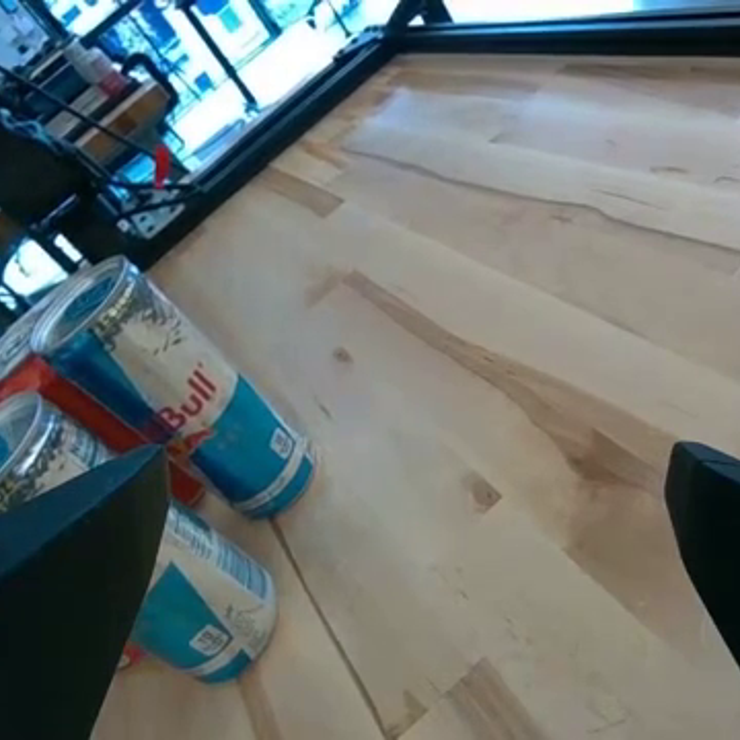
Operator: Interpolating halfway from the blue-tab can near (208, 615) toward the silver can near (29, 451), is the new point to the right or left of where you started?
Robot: left
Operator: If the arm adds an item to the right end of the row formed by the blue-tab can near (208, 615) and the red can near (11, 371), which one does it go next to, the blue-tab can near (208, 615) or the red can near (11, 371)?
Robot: the blue-tab can
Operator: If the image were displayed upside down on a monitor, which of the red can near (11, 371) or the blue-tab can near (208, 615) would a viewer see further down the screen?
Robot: the red can
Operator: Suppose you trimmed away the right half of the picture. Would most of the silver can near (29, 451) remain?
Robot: yes
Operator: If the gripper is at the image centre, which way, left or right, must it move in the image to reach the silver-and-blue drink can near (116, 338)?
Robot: left
